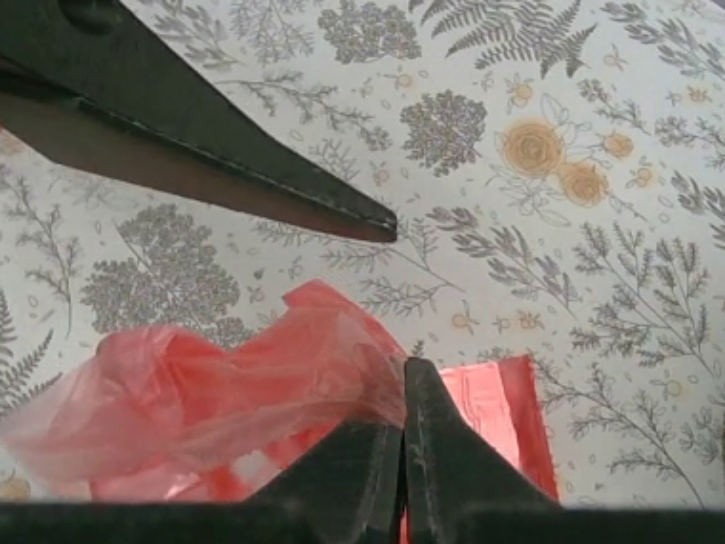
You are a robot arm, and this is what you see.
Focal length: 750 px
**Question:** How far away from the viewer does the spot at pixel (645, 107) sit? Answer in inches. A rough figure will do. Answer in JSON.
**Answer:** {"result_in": 20}

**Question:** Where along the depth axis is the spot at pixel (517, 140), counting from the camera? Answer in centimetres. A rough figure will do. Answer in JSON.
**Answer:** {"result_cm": 49}

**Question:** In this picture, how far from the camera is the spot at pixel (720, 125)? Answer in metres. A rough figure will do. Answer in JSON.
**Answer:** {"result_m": 0.49}

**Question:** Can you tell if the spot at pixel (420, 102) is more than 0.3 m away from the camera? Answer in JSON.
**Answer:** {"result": true}

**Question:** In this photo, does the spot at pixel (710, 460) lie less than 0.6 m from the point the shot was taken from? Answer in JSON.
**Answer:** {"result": true}

